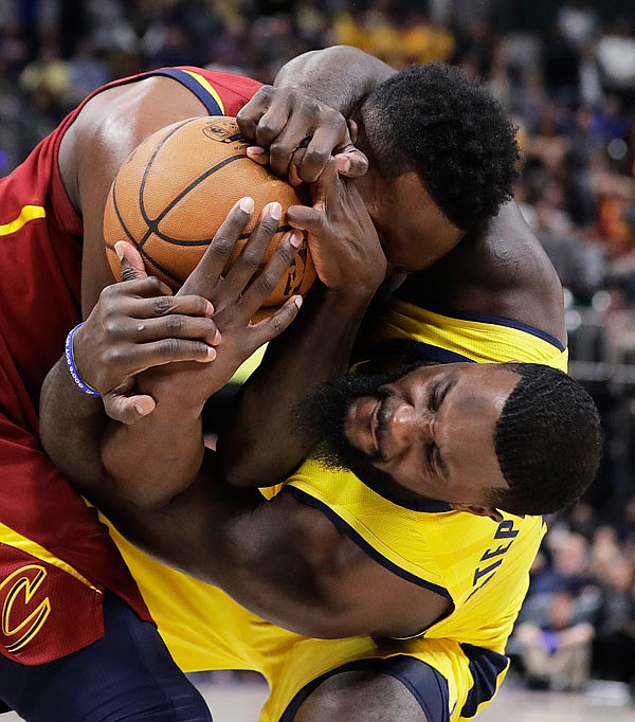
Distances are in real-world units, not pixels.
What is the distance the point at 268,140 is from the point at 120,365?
573 millimetres

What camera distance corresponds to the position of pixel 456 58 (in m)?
13.4

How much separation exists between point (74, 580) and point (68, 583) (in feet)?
0.07

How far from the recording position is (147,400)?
2.48 metres

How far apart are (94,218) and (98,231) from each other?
0.05 m

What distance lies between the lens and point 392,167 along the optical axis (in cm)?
273

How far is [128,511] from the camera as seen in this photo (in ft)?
10.2

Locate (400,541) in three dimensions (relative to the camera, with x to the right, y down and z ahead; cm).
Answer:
(21, 46, 295)

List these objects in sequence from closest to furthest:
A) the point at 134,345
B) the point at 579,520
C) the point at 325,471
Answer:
1. the point at 134,345
2. the point at 325,471
3. the point at 579,520

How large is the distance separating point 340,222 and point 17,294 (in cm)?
98

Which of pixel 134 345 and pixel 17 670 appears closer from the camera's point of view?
pixel 134 345

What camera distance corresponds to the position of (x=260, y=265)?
8.14 feet

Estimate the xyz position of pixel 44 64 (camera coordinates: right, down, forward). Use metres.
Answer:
(-2.63, -2.86, 11.16)

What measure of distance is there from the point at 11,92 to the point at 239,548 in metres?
8.38

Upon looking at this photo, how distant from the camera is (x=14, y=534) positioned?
3.01m

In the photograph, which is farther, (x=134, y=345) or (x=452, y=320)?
(x=452, y=320)

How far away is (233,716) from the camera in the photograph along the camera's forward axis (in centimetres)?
643

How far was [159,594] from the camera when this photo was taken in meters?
3.40

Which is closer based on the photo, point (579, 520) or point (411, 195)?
point (411, 195)

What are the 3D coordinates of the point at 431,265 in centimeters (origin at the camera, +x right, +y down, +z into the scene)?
(30, -25, 300)

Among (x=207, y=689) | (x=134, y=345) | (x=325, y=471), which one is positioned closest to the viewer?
(x=134, y=345)

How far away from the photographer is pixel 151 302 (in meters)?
2.38

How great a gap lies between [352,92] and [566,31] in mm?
12332
